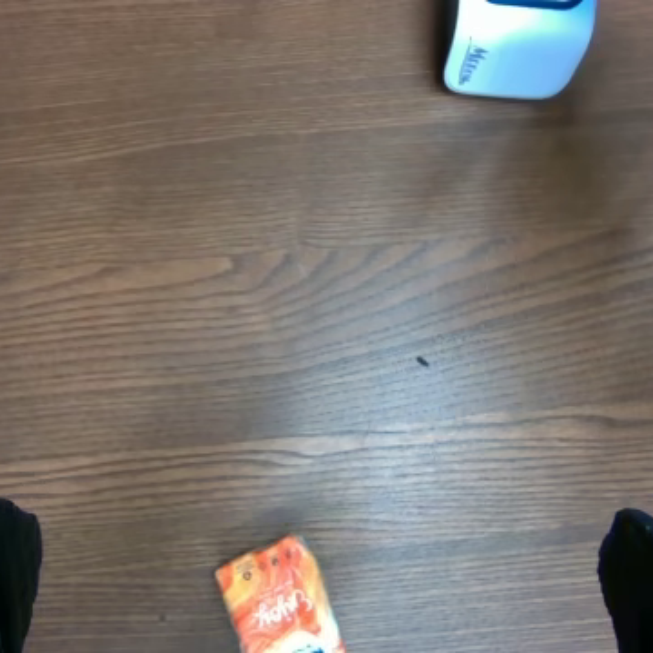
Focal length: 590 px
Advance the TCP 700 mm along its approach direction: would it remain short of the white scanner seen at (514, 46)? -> No
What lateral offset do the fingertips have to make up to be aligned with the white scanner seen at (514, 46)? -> 131 mm to the right
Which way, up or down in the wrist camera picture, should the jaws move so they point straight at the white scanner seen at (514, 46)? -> Up
